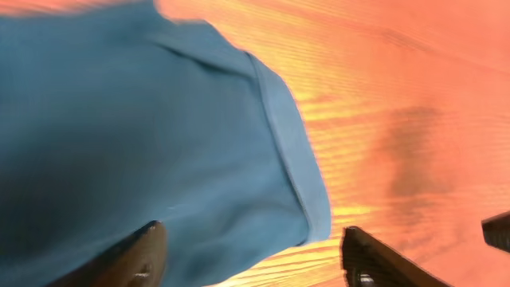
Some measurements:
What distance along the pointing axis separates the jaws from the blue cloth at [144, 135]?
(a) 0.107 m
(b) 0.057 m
a
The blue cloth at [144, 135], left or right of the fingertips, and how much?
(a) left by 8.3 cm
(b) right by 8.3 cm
a
